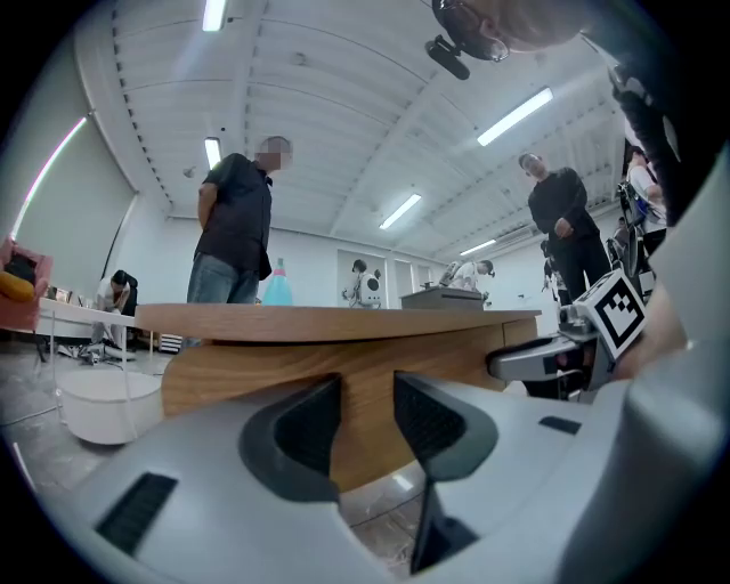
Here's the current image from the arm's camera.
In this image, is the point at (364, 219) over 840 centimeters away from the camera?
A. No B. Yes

A.

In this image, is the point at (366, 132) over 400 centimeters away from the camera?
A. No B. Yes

A.

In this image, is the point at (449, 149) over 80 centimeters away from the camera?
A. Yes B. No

A.

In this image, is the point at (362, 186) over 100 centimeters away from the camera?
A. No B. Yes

B.

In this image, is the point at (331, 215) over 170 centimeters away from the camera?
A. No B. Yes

B.

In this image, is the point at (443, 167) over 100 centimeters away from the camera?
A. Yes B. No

A.

